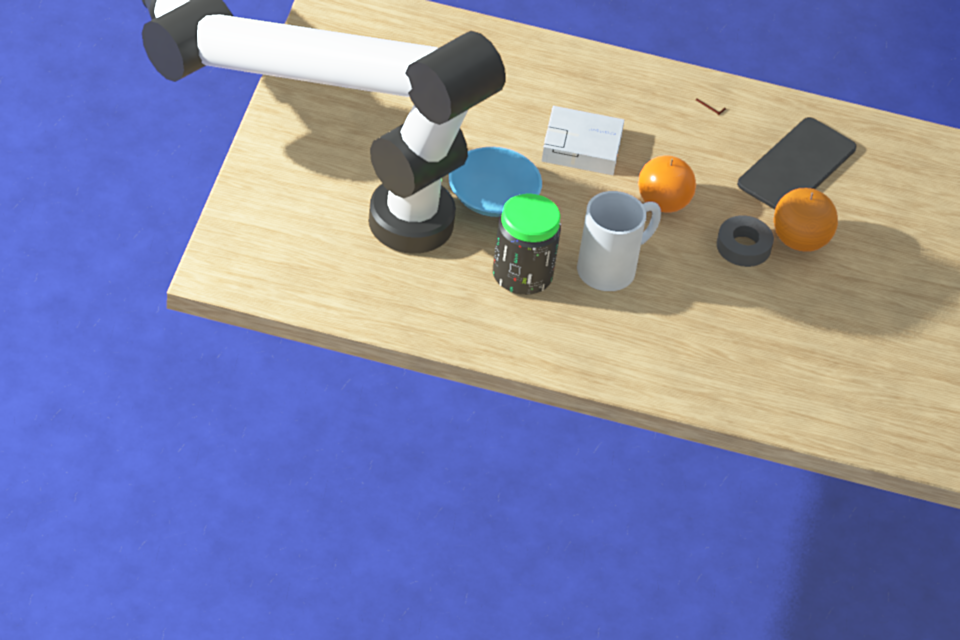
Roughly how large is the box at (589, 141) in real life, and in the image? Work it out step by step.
Real size ~ 8.7 cm
Edge pixels: (547, 133), (618, 147)
Apparent size = sqrt((618 - 547)**2 + (147 - 133)**2) = 72 px
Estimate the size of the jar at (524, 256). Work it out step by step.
Real size ~ 11.6 cm
Edge pixels: (519, 293), (535, 194)
Apparent size = sqrt((535 - 519)**2 + (293 - 194)**2) = 100 px
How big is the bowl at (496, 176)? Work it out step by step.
Real size ~ 9.8 cm
Edge pixels: (458, 198), (528, 159)
Apparent size = sqrt((528 - 458)**2 + (198 - 159)**2) = 80 px
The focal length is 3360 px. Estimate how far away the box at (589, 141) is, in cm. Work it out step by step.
Depth = focal length * real size / apparent size = 3360 * 8.7 / 72 = 406.0 cm
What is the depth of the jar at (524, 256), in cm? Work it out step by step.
Depth = focal length * real size / apparent size = 3360 * 11.6 / 100 = 389.8 cm
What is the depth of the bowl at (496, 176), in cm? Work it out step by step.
Depth = focal length * real size / apparent size = 3360 * 9.8 / 80 = 411.6 cm
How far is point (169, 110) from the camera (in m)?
5.108
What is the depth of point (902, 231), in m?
3.992
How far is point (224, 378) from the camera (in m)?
4.756
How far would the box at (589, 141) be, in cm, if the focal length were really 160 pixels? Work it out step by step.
Depth = focal length * real size / apparent size = 160 * 8.7 / 72 = 19.3 cm
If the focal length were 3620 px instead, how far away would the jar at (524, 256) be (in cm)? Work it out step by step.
Depth = focal length * real size / apparent size = 3620 * 11.6 / 100 = 419.9 cm
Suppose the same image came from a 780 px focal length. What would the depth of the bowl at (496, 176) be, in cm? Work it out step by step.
Depth = focal length * real size / apparent size = 780 * 9.8 / 80 = 95.6 cm
